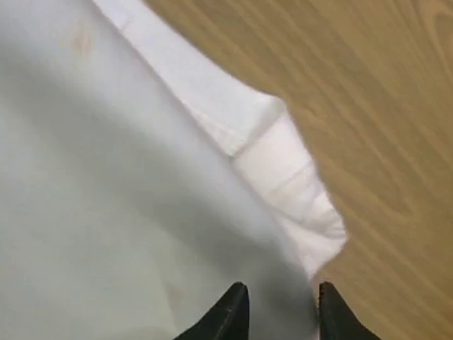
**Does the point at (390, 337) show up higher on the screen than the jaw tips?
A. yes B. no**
B. no

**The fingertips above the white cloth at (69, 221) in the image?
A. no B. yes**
A. no

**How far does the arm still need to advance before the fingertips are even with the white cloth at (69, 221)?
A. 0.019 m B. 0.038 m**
B. 0.038 m

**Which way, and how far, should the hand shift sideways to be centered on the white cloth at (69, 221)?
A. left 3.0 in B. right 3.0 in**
A. left 3.0 in

